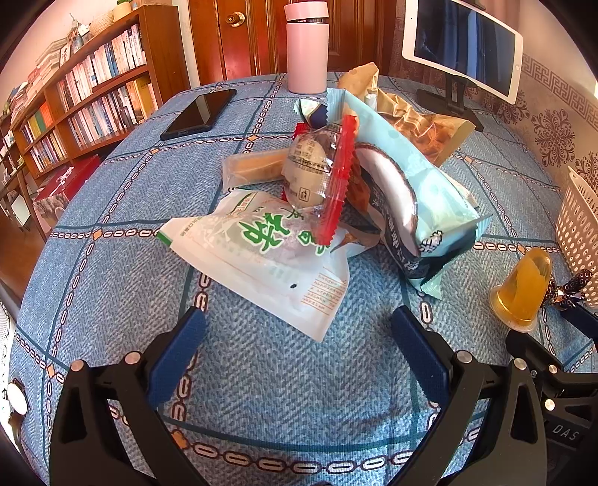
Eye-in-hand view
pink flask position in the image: (307, 49)
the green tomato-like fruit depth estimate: not in frame
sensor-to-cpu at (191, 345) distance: not in this picture
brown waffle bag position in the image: (419, 123)
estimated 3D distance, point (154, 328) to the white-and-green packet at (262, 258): 7.6 centimeters
